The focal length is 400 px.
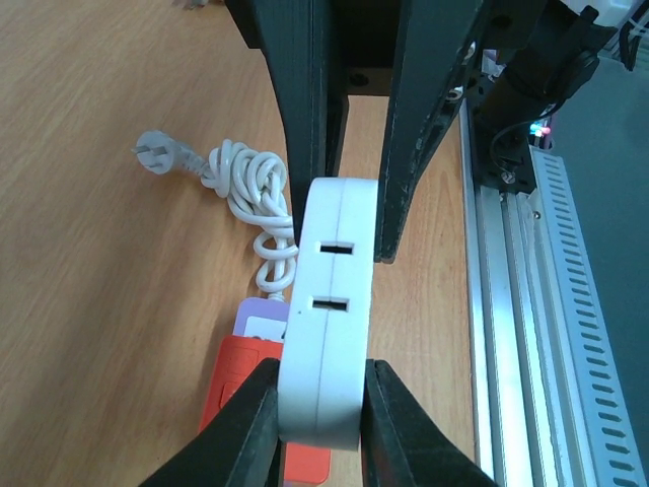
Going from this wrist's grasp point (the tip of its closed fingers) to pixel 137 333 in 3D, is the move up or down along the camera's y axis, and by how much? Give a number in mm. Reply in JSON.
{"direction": "down", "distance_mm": 30}

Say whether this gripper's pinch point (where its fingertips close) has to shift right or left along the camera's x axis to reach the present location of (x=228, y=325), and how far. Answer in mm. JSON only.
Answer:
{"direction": "left", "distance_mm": 68}

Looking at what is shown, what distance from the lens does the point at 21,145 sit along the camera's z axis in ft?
1.082

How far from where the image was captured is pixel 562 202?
428 mm

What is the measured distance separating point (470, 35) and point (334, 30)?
47 mm

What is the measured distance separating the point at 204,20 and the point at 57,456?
0.461 metres

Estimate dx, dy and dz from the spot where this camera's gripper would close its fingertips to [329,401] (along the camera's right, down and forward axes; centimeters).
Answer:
(0.1, -0.4, -2.1)

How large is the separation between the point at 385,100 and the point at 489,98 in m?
0.114

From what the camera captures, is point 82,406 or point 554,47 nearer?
point 82,406

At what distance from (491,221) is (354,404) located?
36.5 cm

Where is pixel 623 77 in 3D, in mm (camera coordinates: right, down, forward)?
(473, -255, 616)

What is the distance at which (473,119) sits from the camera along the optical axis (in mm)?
460

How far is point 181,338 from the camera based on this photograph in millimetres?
275

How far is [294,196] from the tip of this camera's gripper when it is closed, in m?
0.049

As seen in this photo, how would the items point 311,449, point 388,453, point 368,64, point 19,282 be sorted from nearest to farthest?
point 388,453
point 368,64
point 311,449
point 19,282

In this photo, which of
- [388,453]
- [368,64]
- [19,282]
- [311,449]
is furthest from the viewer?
[19,282]

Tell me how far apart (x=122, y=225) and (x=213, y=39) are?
269 mm

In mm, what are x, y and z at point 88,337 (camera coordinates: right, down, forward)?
(-155, 65, 263)

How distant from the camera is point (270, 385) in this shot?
0.079 meters

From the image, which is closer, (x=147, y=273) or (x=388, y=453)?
(x=388, y=453)

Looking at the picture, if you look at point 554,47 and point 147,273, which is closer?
point 147,273

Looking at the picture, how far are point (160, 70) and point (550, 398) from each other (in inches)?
18.55

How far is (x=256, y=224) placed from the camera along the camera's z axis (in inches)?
12.16

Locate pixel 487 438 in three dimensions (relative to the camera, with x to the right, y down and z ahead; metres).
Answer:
(0.119, 0.142, 0.282)

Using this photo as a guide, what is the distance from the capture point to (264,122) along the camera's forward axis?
404 mm

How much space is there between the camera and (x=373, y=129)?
17.10 inches

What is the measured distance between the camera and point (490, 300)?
0.344m
